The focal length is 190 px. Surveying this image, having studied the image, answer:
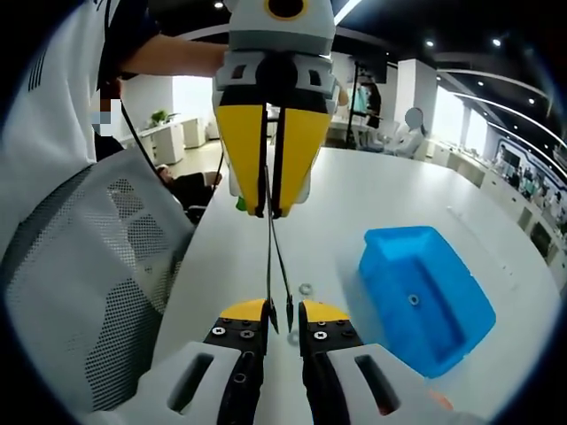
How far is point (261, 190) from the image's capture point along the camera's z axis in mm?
73

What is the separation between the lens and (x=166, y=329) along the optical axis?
13.1 centimetres

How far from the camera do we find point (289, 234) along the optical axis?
10.43 inches

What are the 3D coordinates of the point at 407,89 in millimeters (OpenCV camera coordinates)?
(2601, -2697, 2648)

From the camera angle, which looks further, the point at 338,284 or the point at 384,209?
the point at 384,209

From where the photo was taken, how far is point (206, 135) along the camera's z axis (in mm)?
3929

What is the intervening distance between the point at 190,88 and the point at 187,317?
4.80 m

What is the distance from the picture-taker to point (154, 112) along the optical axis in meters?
2.44

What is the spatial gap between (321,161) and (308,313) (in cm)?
52.8

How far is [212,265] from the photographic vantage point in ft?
0.69

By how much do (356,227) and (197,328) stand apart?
0.845 ft

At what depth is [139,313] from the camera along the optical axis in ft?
0.46

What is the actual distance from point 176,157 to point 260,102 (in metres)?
3.48

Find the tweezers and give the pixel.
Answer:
(270, 256)

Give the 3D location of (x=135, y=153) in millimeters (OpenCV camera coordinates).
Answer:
(-200, -84, 179)

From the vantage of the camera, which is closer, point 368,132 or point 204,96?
point 368,132

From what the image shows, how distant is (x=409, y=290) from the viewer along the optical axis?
176 mm

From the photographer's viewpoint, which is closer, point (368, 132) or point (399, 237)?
point (399, 237)
